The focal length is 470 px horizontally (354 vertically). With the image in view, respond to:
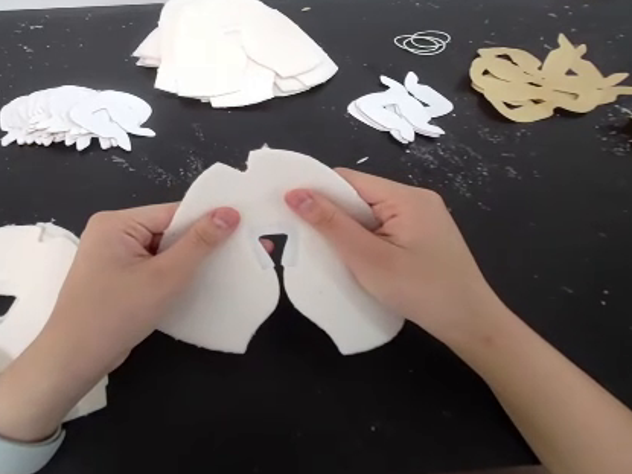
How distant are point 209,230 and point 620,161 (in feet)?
1.274

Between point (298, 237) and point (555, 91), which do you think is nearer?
point (298, 237)

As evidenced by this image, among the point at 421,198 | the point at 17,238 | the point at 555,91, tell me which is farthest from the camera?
the point at 555,91

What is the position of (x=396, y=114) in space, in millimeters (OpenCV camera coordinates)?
(78, -147, 450)

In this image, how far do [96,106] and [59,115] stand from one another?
0.115 ft

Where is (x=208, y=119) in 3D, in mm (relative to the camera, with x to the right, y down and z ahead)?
(-94, -137, 415)

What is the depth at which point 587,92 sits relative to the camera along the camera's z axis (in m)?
0.507

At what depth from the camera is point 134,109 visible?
394mm

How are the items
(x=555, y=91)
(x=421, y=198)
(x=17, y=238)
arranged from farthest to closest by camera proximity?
(x=555, y=91) → (x=17, y=238) → (x=421, y=198)

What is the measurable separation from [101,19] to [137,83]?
175mm

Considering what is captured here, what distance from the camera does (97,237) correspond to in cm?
23.5

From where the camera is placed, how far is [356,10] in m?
0.557

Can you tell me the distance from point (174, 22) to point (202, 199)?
0.298 meters

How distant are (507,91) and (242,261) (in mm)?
379

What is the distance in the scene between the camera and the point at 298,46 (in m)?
0.435

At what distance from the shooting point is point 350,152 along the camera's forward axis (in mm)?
421

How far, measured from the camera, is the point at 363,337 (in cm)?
28.0

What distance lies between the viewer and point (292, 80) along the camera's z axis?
43.4cm

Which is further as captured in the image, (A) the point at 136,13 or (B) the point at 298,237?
(A) the point at 136,13

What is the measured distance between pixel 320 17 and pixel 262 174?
0.422 metres

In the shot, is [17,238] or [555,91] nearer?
[17,238]

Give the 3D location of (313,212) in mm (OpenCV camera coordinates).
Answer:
(-1, -16, 258)

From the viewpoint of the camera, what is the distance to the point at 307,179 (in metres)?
0.256
